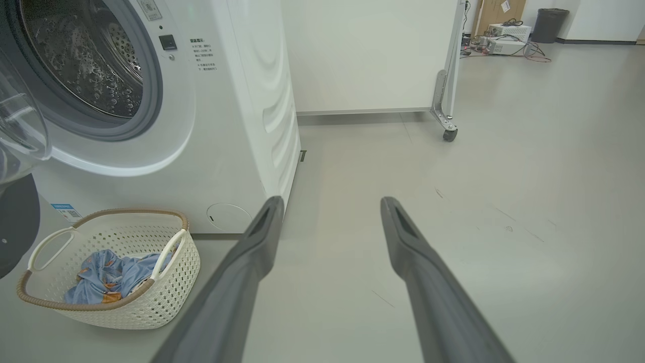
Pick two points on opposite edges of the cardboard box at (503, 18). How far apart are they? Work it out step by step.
Actual size ≈ 45.0 cm
Opposite edges: (474, 18), (520, 18)
Apparent size = 520 − 474 = 46 px
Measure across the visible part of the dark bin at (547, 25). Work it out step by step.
Actual size ≈ 21.4 cm
Opposite edges: (535, 22), (559, 28)
Apparent size = √((559 − 535)² + (28 − 22)²) = 25 px
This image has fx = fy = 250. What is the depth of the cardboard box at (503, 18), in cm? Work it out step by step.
Depth = focal length × actual size ÷ apparent size = 250 × 45.0 ÷ 46 = 244.6 cm
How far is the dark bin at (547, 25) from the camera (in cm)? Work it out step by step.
Depth = focal length × actual size ÷ apparent size = 250 × 21.4 ÷ 25 = 214.0 cm
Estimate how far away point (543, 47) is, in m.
2.142
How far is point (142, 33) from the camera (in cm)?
37.9
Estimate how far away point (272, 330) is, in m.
0.485
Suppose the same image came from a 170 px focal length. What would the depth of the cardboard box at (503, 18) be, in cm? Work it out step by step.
Depth = focal length × actual size ÷ apparent size = 170 × 45.0 ÷ 46 = 166.3 cm
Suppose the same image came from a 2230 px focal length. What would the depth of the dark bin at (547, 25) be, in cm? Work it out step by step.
Depth = focal length × actual size ÷ apparent size = 2230 × 21.4 ÷ 25 = 1908.9 cm
